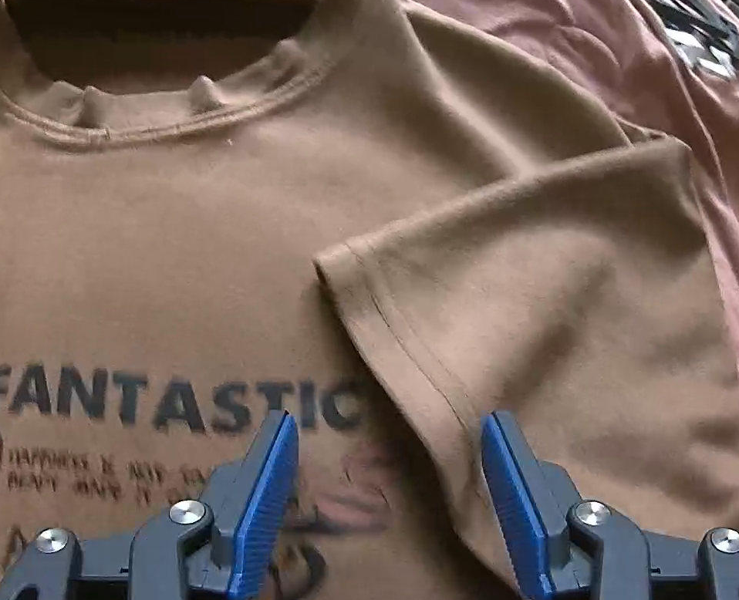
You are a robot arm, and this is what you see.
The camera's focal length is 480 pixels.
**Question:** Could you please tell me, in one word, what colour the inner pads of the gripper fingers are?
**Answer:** Blue

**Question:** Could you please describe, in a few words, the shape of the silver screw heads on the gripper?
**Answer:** Round

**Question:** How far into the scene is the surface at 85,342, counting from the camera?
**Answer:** approximately 11.5 centimeters

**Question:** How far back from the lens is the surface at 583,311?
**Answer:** approximately 15.8 centimeters

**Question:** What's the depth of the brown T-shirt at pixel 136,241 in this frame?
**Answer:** approximately 13.0 centimeters

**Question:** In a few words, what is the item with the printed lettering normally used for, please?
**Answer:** Wearing on the upper body

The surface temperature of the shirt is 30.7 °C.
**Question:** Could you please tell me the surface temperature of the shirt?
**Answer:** 30.7 °C

